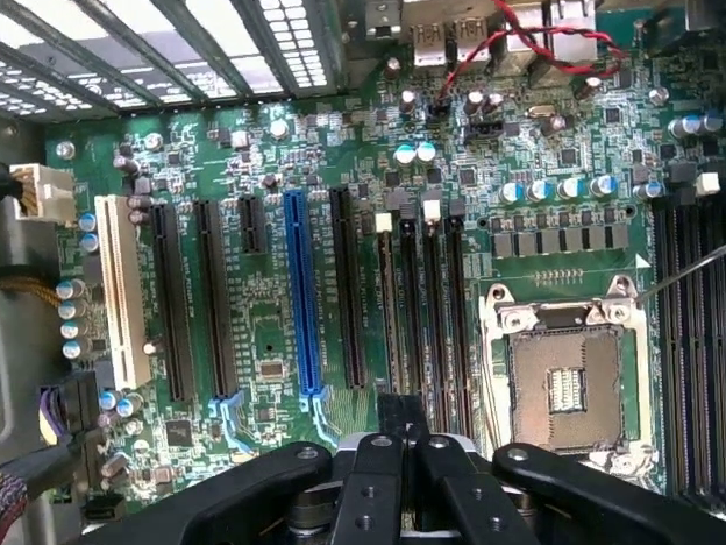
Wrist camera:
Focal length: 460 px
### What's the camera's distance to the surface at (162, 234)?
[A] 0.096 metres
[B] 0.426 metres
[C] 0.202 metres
[C] 0.202 metres

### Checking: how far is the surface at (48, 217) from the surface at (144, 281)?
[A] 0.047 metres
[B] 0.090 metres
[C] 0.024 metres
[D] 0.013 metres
[A] 0.047 metres

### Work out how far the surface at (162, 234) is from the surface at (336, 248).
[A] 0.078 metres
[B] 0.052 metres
[A] 0.078 metres

